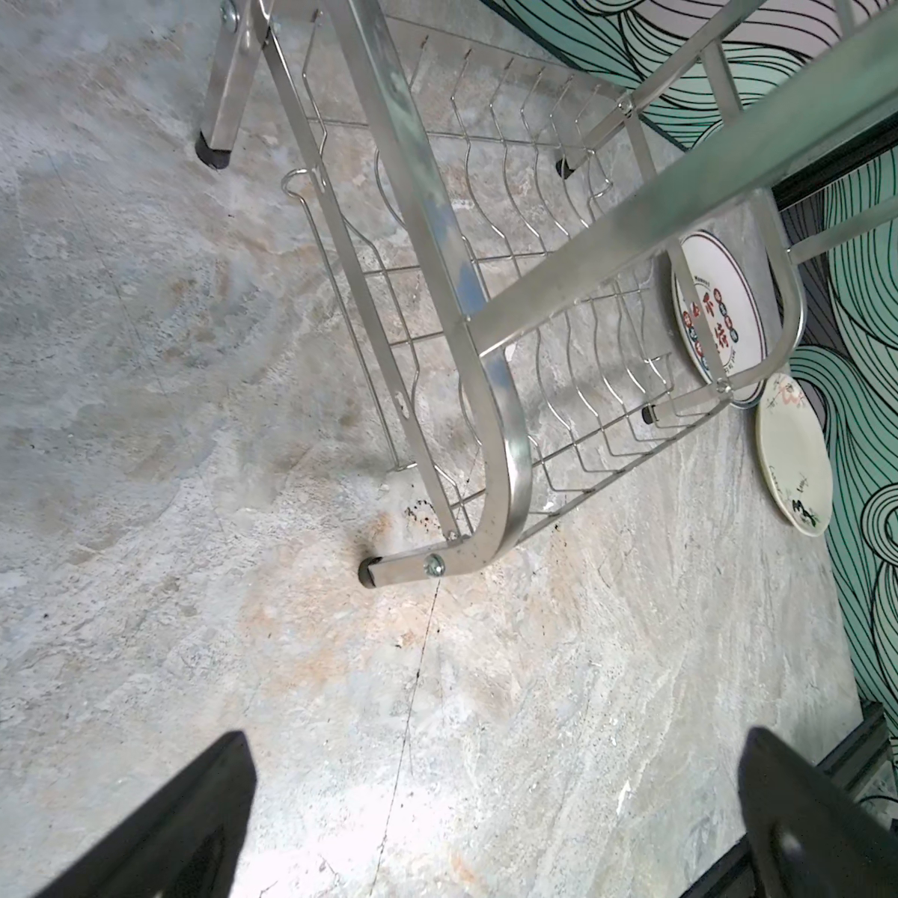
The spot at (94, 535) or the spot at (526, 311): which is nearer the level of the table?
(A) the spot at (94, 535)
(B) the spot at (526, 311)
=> A
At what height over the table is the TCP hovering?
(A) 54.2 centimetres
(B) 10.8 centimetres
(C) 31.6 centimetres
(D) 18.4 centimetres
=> D
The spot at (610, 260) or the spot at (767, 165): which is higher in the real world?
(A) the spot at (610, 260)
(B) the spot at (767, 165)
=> B
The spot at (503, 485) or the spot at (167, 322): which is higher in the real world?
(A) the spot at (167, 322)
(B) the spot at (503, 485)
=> B
